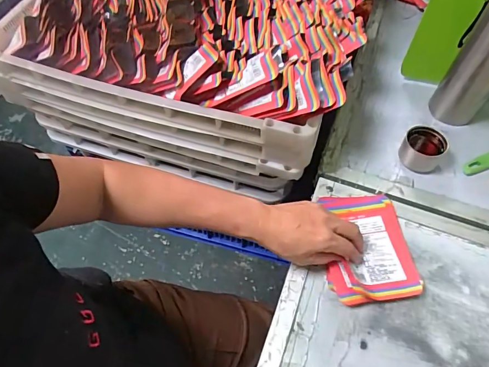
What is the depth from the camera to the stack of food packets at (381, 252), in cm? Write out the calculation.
Opposite edges: (364, 195), (380, 301)
Real span across the view ≈ 15.3 cm
Span in the image = sqrt((380 - 364)^2 + (301 - 195)^2) = 107 px
Focal length ≈ 360 px
Depth = focal length * real span / span in the image = 360 * 15.3 / 107 = 51.5 cm
